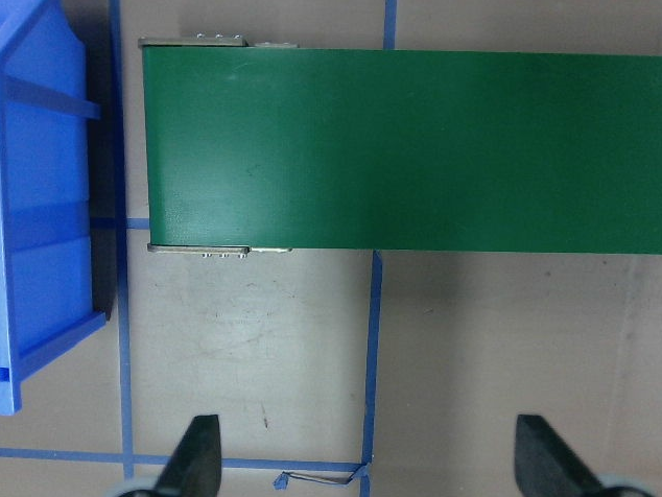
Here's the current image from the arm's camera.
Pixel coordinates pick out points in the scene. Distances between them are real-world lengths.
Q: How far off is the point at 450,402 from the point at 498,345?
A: ~7.4 cm
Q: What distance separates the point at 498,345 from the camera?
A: ~46.6 cm
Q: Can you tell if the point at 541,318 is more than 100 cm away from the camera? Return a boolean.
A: false
